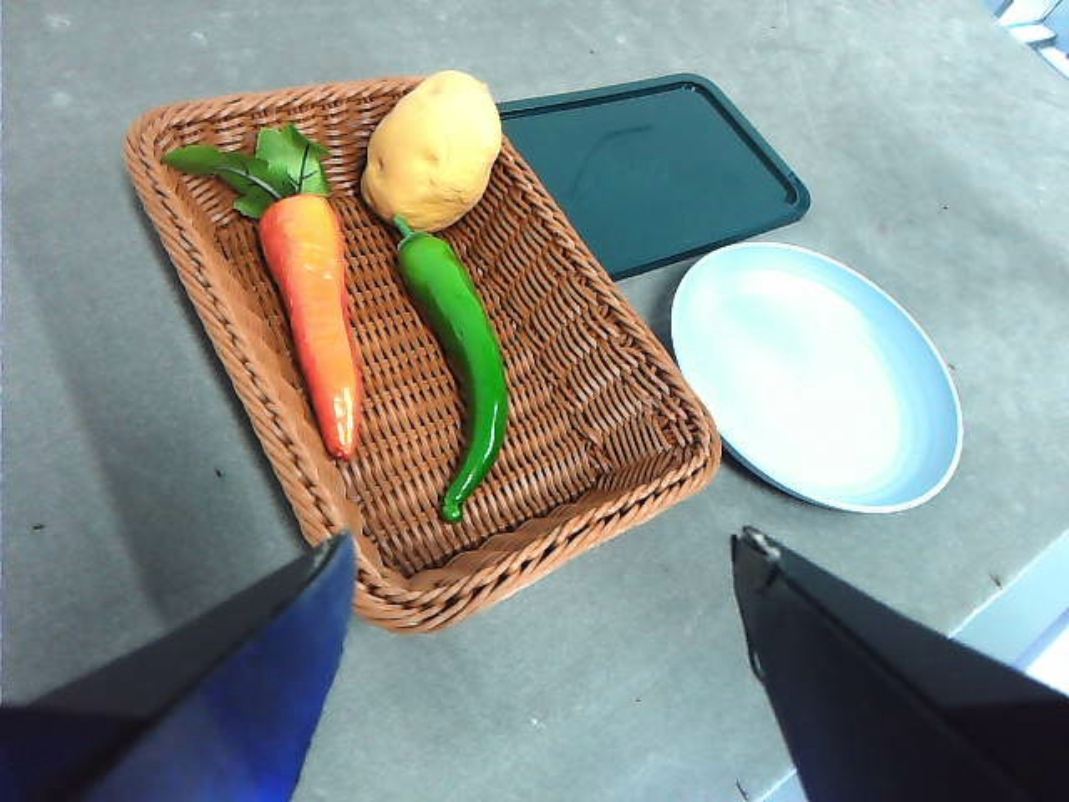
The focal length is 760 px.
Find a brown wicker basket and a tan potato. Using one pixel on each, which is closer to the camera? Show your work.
Brown wicker basket: at (234, 345), depth: about 32.2 cm
Tan potato: at (435, 151), depth: about 39.9 cm
Compare the depths: 32.2 < 39.9
Closer to the camera: brown wicker basket
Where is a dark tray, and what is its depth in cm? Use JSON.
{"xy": [660, 162], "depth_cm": 57.0}
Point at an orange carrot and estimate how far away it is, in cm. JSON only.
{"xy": [313, 313], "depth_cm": 36.5}
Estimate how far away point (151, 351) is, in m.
0.38
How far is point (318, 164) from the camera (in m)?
0.41
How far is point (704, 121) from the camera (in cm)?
61.5
